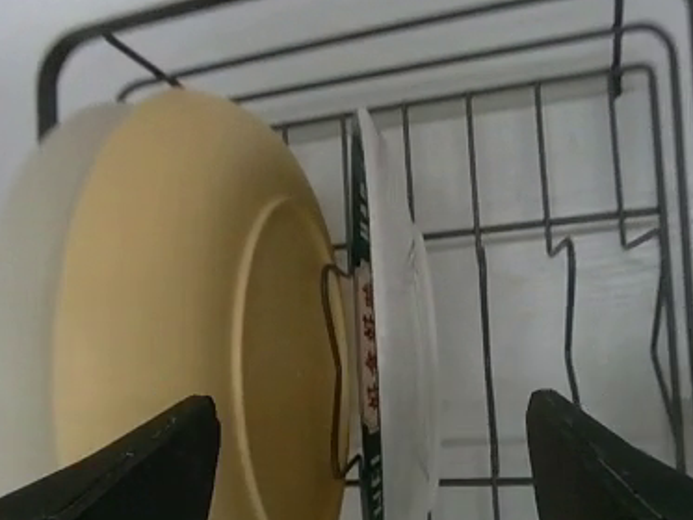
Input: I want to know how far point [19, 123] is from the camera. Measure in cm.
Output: 44 cm.
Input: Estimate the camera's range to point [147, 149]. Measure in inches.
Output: 8 in.
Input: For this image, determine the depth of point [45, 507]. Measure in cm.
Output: 9 cm.
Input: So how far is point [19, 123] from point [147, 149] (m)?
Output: 0.29 m.
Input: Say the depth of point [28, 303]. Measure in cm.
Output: 17 cm.
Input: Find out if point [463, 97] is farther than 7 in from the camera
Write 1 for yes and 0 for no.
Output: 1
